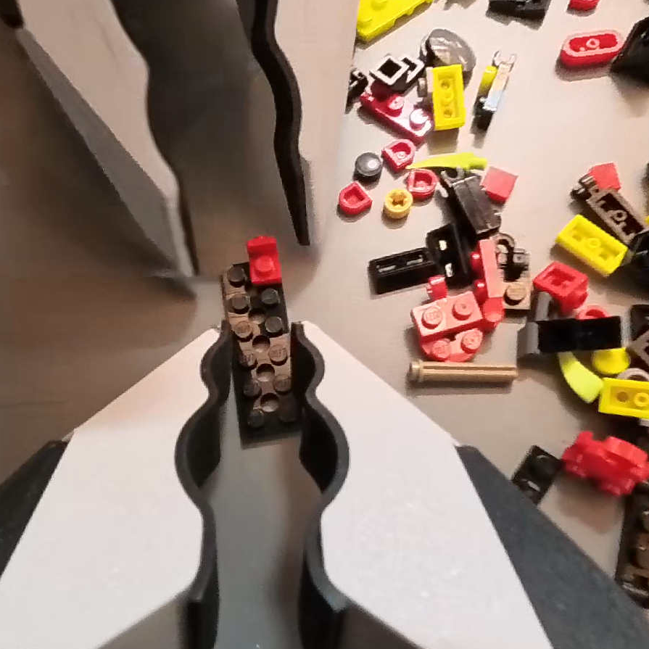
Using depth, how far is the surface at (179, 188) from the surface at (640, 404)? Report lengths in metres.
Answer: 0.115 m
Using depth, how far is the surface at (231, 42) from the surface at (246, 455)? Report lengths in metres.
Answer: 0.130 m
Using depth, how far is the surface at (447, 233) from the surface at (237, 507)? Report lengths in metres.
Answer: 0.091 m
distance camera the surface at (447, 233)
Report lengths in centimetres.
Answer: 16.4 cm
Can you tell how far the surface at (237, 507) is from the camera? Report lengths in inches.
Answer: 5.5 in
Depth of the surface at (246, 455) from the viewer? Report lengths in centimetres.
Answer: 14.5 cm
